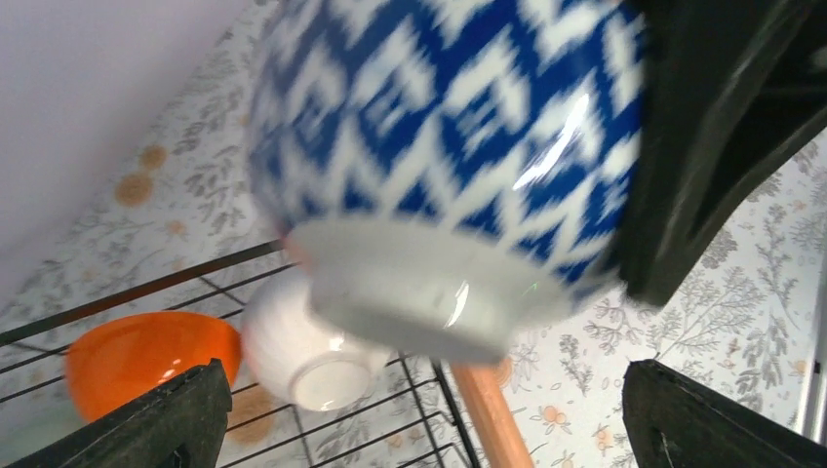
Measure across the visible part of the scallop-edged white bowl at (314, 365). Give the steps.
Physical size ≈ 10.3 cm
Opposite edges: (251, 299), (358, 397)
Apparent size = √((358 - 251)² + (397 - 299)²) = 145 px
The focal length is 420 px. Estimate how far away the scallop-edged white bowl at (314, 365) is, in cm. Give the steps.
Depth = focal length × physical size / apparent size = 420 × 10.3 / 145 = 29.8 cm
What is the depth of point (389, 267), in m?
0.079
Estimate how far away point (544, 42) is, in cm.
6.9
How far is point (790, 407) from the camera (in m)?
0.376
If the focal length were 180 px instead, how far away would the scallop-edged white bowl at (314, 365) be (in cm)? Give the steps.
Depth = focal length × physical size / apparent size = 180 × 10.3 / 145 = 12.8 cm
